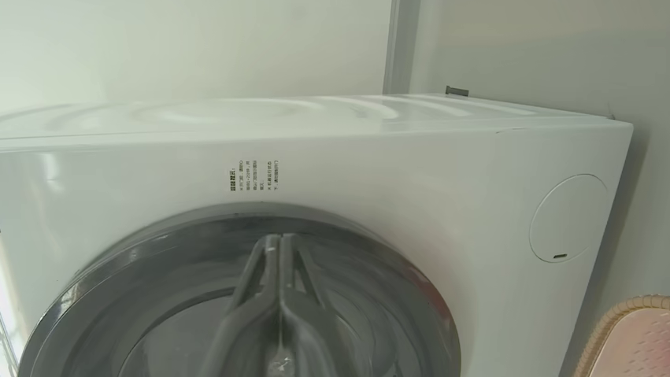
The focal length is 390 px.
I need the actual distance from pixel column 365, row 304 to pixel column 5, row 72, not the on-screen one. [cm] No need to be exact. Answer in JSON.
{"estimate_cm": 92}
I need the actual distance from pixel column 502, row 194 to pixel column 478, row 135, not the on-screen one. [cm] No need to be exact. Answer in JSON.
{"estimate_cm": 8}
I need the actual distance from pixel column 235, row 53 to pixel column 396, row 88, not the on-screen one. [cm] No need to be exact. Answer in JSON.
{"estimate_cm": 43}
Answer this for the image: pixel column 5, row 72 closer to the camera than pixel column 365, row 304? Answer in JSON.
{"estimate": false}
please estimate depth for pixel column 235, row 53
[cm] No need to be exact. Answer in JSON.
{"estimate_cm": 93}
Pixel column 396, row 88 is how far from the camera, in cm? No need to be exact. Answer in JSON.
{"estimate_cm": 110}
Give me the range from the camera to pixel column 502, row 194. [cm] No need to be exact. Answer in JSON.
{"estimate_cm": 47}
